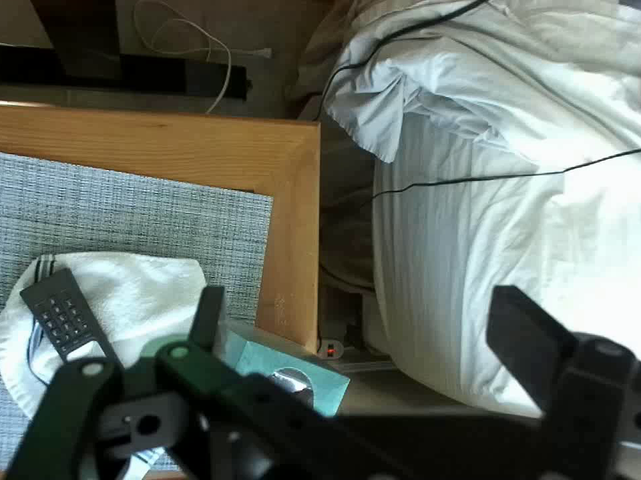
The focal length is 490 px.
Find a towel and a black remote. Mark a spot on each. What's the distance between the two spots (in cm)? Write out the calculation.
Towel: pixel (140, 289), depth ≈ 51.4 cm
Black remote: pixel (54, 299), depth ≈ 48.6 cm
Gap in the image plane ≈ 7.9 cm
Depth gap = 51.4 - 48.6 = 2.8 cm
Straight-line distance = √(gap in the image plane² + depth gap²) = √(7.9² + 2.8²) = 8.4 cm
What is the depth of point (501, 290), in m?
0.15
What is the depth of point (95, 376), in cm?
10.4
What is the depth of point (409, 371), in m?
0.88
